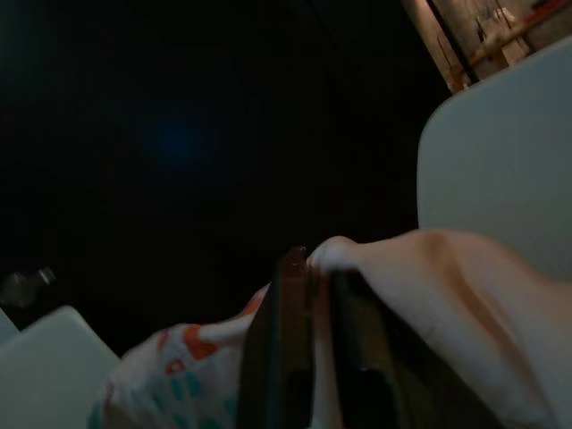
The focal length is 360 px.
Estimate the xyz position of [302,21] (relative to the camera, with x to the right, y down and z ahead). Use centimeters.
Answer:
(3.7, -43.3, 83.0)

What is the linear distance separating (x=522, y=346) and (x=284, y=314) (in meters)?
0.046

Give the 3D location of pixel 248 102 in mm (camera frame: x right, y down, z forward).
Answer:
(-87, -250, 839)

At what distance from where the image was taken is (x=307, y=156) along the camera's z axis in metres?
0.846

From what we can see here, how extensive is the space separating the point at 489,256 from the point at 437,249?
1.2 cm

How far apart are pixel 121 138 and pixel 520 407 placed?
90.3 centimetres

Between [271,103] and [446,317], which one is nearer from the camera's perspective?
[446,317]

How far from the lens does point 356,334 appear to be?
67 millimetres

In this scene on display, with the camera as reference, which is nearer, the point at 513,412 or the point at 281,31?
the point at 513,412

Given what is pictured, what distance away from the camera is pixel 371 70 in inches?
33.67

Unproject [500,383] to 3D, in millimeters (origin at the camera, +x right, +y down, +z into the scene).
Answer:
(40, 32, 67)

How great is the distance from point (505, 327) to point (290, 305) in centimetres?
4.3

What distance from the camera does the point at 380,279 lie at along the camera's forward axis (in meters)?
0.077

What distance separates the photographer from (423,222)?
45.4cm

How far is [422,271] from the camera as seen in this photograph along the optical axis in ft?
0.249

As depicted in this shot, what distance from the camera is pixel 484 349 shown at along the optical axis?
0.223 ft

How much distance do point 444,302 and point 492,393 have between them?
0.018m

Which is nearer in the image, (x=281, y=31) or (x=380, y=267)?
(x=380, y=267)

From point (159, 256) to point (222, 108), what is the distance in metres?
0.373

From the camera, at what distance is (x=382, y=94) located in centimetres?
86.0

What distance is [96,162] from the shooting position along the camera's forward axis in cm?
83.6
